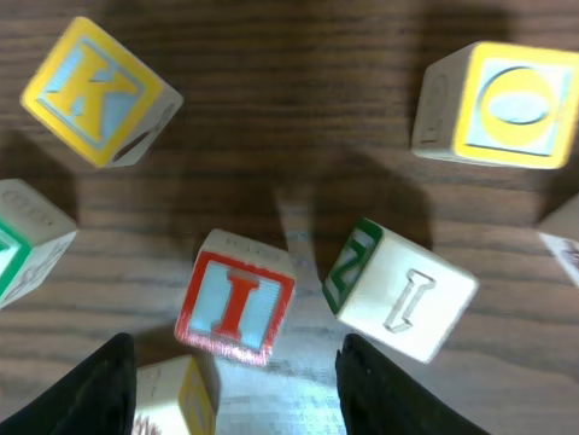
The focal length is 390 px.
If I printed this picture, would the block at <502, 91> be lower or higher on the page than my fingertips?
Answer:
higher
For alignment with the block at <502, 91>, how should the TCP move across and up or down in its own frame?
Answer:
7.1 centimetres to the right; 5.7 centimetres up
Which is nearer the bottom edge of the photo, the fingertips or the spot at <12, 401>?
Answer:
the spot at <12, 401>
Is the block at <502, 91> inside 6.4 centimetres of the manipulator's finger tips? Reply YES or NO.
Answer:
NO
